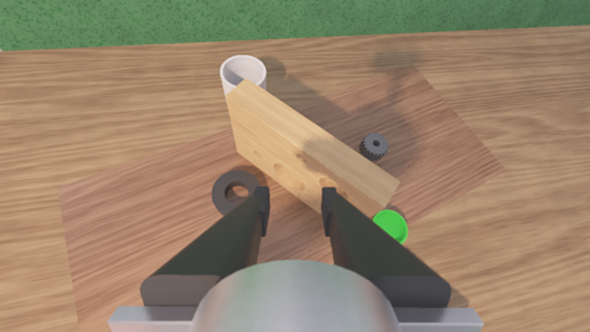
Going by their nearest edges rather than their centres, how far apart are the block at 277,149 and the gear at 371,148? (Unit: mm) 87 millimetres
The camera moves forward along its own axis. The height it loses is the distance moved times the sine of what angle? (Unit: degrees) 64°
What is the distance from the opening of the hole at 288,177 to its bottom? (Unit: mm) 13 millimetres
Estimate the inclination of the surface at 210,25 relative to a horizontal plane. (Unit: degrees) 90°
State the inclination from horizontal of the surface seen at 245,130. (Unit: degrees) 90°
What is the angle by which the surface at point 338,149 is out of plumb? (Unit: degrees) 90°
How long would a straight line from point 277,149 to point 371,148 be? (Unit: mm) 172 millimetres
